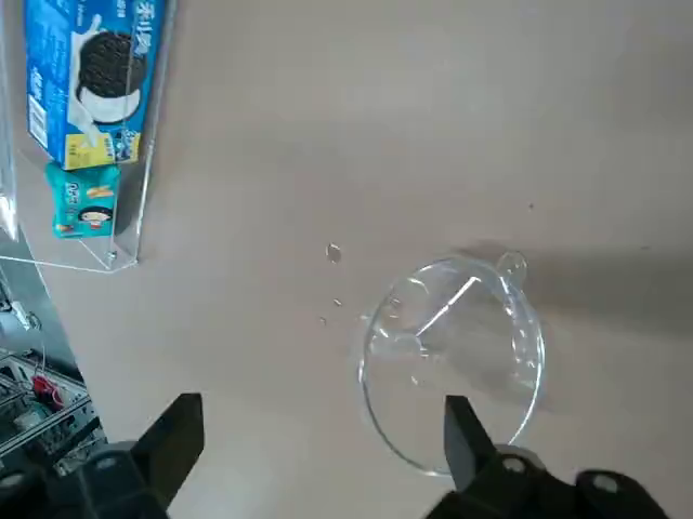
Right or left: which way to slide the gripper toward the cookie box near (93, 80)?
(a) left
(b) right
(a)
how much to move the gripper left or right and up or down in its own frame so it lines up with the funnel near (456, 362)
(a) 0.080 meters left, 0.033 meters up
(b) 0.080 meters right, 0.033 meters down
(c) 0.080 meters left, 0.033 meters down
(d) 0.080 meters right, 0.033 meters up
(b)
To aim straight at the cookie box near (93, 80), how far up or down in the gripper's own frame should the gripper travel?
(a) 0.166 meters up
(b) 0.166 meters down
(a)
